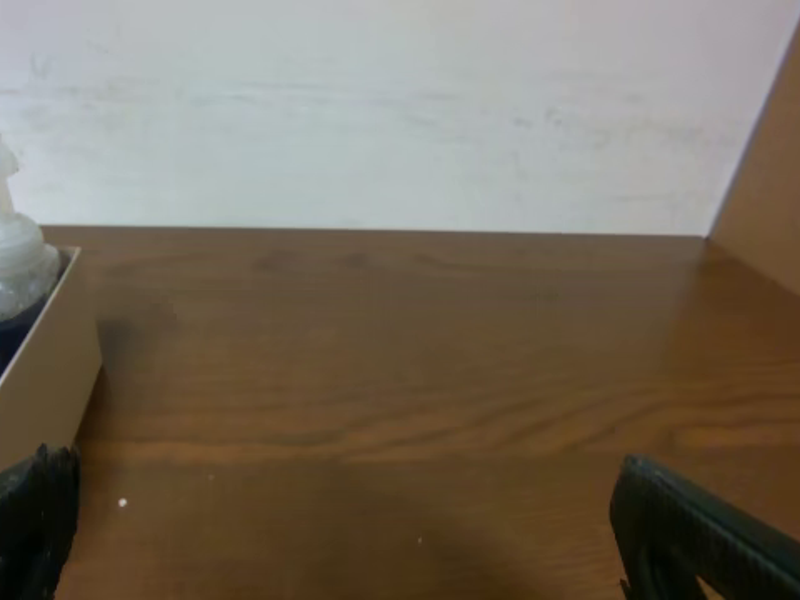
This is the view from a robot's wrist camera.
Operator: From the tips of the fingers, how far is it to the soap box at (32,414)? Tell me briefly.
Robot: Measured from the fingertips, the soap box at (32,414) is 0.23 m away.
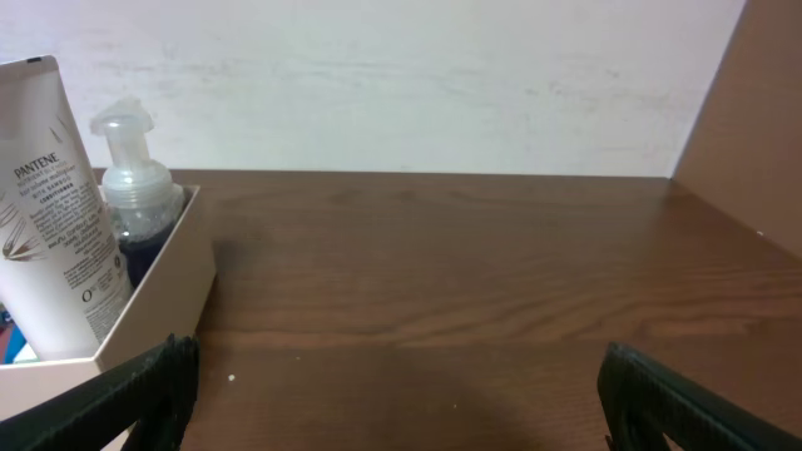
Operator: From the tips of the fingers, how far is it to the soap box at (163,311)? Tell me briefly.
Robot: Measured from the fingertips, the soap box at (163,311) is 0.23 m away.
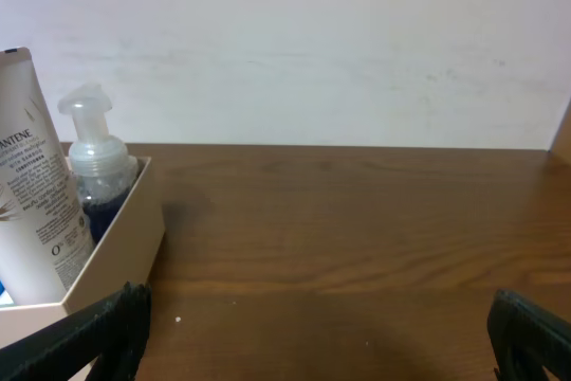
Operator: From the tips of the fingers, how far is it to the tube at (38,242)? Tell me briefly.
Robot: Measured from the fingertips, the tube at (38,242) is 0.18 m away.
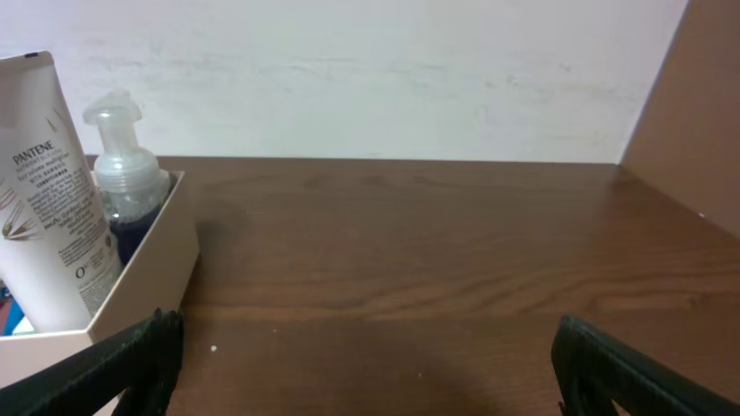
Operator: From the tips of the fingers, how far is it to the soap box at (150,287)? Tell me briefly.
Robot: Measured from the fingertips, the soap box at (150,287) is 0.23 m away.
